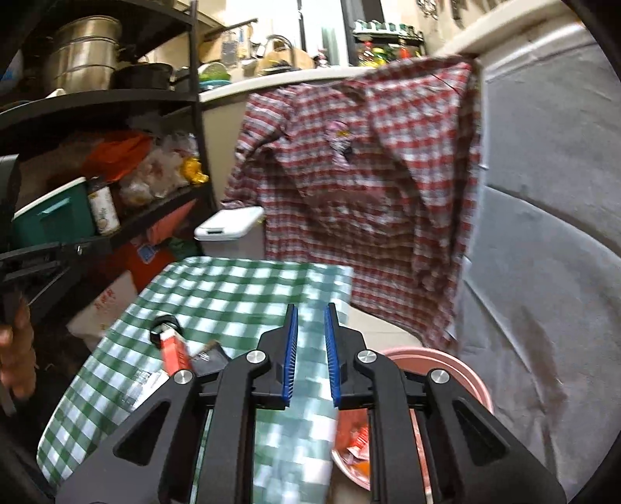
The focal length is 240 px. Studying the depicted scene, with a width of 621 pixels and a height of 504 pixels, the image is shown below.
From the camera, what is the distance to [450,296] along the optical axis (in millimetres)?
488

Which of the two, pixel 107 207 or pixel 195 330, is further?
pixel 107 207

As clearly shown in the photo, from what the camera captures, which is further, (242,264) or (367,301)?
(367,301)

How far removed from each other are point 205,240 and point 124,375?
0.51m

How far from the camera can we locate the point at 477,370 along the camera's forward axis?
0.31 metres

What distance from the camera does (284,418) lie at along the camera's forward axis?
236mm

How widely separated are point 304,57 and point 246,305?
4.265 feet

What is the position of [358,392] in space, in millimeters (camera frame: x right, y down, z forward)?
(15, 43, 64)

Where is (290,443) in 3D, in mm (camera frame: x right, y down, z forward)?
(-22, 213, 205)

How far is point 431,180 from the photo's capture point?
0.42m

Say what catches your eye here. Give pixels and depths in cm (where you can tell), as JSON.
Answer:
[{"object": "pale worktop", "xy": [248, 83], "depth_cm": 66.7}, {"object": "lid", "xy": [229, 227], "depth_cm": 71.4}, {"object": "jar", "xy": [103, 211]}, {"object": "grey cloth", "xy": [543, 233]}, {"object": "pink bin", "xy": [458, 372]}, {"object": "green box", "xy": [51, 221]}]

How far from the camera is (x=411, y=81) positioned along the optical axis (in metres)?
0.39

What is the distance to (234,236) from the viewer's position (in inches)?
27.32

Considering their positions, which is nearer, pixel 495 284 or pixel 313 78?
pixel 495 284

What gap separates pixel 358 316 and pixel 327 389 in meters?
0.56

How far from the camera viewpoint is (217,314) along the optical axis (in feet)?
1.36

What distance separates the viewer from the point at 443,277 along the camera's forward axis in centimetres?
50.9

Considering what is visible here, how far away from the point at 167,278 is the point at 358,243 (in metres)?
0.57
